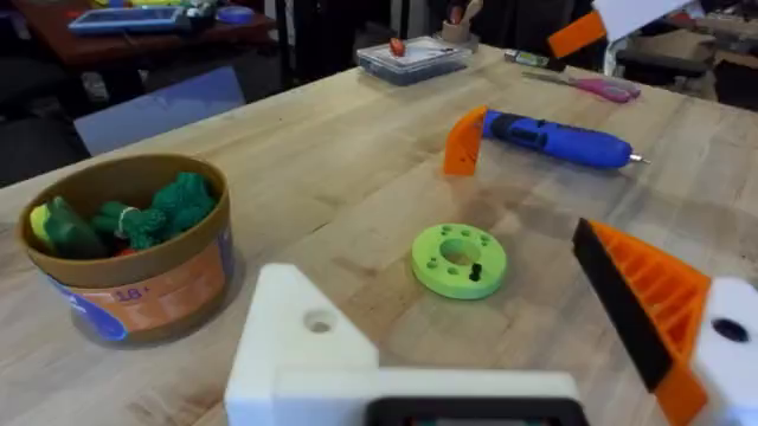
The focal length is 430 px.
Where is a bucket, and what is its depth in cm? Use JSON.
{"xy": [143, 295], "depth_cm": 29.4}
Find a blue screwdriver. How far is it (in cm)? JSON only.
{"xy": [593, 148], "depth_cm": 55.3}
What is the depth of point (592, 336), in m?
0.36
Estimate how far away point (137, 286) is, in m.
0.29
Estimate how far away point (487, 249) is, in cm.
40.9
